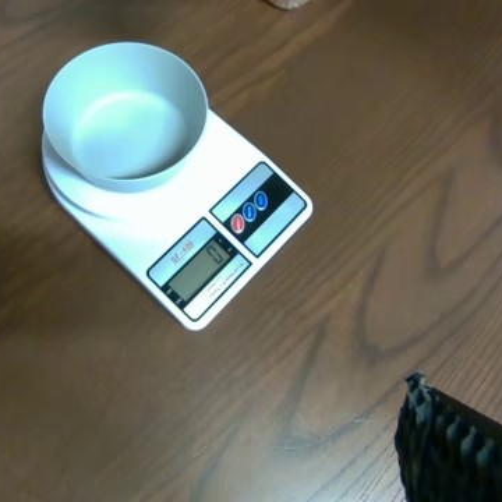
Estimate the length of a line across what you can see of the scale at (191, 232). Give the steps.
Actual size: about 15.3 cm
Opposite edges: (106, 250), (228, 125)
Size in the image = sqrt((228 - 106)^2 + (250 - 125)^2) = 175 px
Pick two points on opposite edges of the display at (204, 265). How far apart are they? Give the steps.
Actual size: about 5.1 cm
Opposite edges: (177, 292), (222, 248)
Size in the image = sqrt((222 - 177)^2 + (292 - 248)^2) = 63 px
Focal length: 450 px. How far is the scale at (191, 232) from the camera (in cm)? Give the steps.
Depth = focal length * actual size / size in the image = 450 * 15.3 / 175 = 39.3 cm
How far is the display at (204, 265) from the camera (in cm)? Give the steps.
Depth = focal length * actual size / size in the image = 450 * 5.1 / 63 = 36.4 cm
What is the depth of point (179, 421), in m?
0.340
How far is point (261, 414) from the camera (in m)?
0.343
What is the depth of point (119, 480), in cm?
32.5
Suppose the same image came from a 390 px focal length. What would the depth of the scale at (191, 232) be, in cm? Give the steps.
Depth = focal length * actual size / size in the image = 390 * 15.3 / 175 = 34.1 cm
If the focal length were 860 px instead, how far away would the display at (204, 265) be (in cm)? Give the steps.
Depth = focal length * actual size / size in the image = 860 * 5.1 / 63 = 69.6 cm
